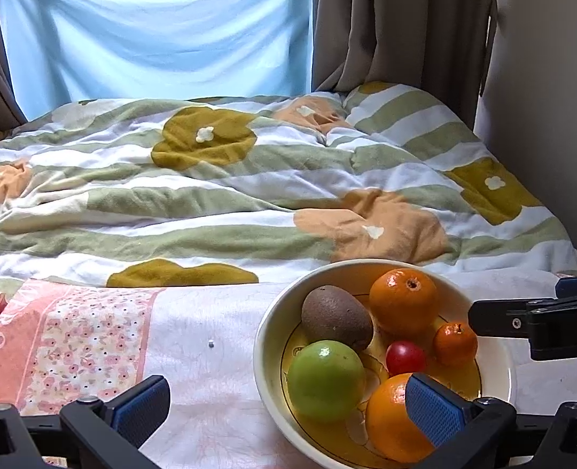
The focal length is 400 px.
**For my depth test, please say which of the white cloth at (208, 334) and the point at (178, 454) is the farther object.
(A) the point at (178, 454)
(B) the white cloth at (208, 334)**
(B) the white cloth at (208, 334)

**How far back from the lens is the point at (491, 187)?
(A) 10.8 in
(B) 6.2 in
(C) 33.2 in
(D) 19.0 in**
(C) 33.2 in

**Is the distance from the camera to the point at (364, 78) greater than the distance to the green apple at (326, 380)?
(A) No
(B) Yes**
(B) Yes

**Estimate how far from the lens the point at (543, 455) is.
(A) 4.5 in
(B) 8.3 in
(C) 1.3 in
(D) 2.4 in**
(D) 2.4 in

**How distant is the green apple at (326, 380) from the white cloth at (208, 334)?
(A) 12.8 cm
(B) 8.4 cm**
(A) 12.8 cm

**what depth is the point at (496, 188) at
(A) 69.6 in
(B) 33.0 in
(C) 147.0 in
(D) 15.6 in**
(B) 33.0 in

